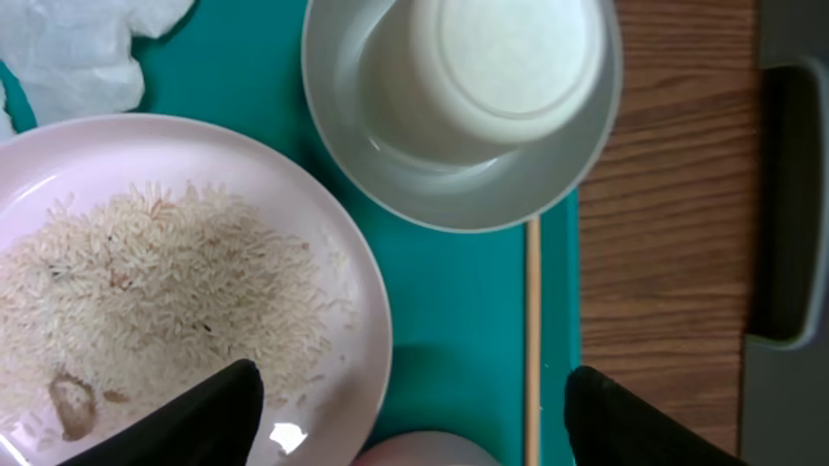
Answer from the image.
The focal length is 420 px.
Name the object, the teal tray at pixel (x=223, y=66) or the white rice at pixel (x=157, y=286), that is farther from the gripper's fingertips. the teal tray
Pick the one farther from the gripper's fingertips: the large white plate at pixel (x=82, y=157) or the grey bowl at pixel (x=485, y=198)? the large white plate
